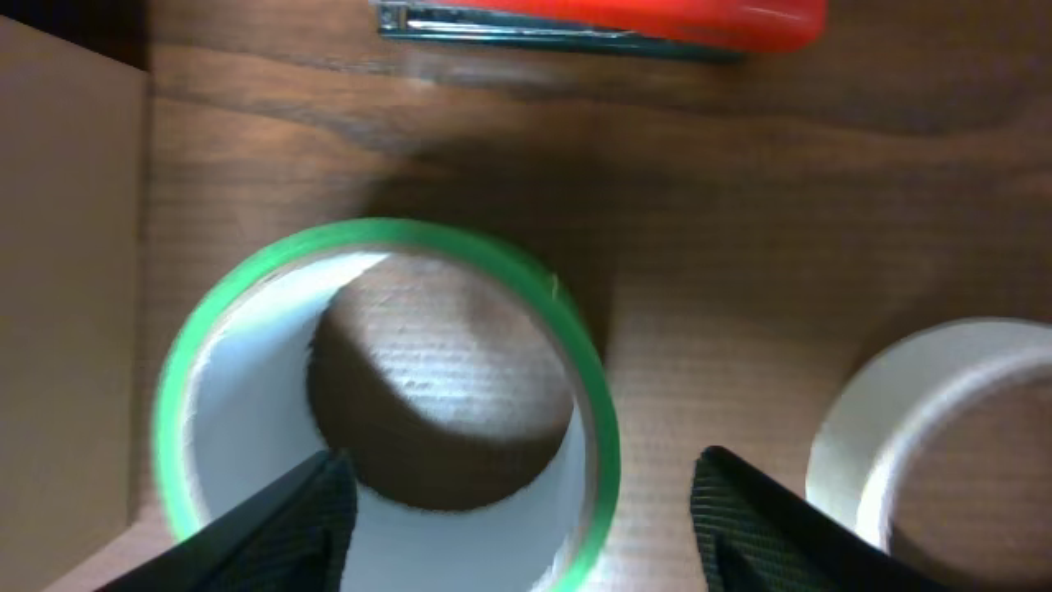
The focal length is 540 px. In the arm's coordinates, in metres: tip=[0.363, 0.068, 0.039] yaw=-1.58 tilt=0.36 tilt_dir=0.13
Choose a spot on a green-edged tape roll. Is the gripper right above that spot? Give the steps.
Green-edged tape roll: at (235, 433)
Going straight down, the gripper lands at: (531, 406)
Offset right in the image ≈ -0.063 m
Offset up in the image ≈ 0.002 m
Image right, in the arm's axes = (cos(yaw), sin(yaw)) = (cos(-1.58), sin(-1.58)) = (-0.009, -1.000)
Image up, in the arm's axes = (-sin(yaw), cos(yaw)) = (1.000, -0.009)
Move = offset right × image right + offset up × image up = -0.063 × (-0.009, -1.000) + 0.002 × (1.000, -0.009) = (0.003, 0.063) m
Goal = tip + move = (0.363, 0.068) + (0.003, 0.063) = (0.366, 0.131) m
Distance to move = √(0.003² + 0.063²) = 0.063 m
Lined up (within 0.02 m)? 0.063 ≥ 0.02, so no
